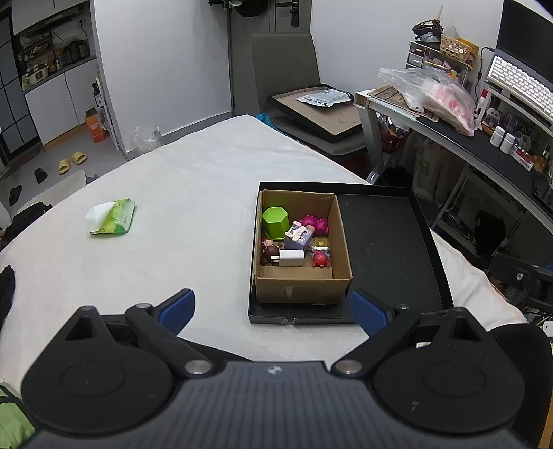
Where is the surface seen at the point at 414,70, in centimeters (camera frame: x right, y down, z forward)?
(38.5, -43.7, 52.7)

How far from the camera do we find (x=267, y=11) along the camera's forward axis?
1.06 m

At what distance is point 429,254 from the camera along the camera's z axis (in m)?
0.50

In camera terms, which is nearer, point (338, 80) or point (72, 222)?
point (72, 222)

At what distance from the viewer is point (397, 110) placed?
518 mm

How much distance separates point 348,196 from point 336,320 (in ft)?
1.07

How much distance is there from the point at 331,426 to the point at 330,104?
1.05 m

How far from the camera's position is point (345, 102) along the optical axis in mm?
1041

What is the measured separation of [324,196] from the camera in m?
0.49

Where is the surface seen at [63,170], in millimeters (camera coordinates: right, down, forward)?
(-1624, -463, 1456)

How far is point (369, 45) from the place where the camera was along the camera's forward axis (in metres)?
0.82

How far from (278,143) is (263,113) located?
8.63 inches

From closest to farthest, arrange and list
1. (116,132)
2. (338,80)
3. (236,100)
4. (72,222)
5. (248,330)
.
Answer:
(248,330)
(72,222)
(338,80)
(116,132)
(236,100)

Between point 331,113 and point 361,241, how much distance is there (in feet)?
2.18

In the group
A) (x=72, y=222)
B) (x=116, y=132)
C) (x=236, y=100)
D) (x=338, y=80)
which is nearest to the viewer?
(x=72, y=222)

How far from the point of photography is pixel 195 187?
0.64 meters

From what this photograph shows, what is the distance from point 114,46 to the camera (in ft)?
3.23

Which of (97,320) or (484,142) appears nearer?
(97,320)

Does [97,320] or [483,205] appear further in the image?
[483,205]

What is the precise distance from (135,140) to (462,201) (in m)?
1.77

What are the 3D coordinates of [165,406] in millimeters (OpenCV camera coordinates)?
(-24, 39, 43)

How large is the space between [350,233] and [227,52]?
1657 mm

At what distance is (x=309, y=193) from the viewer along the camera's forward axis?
0.49 m
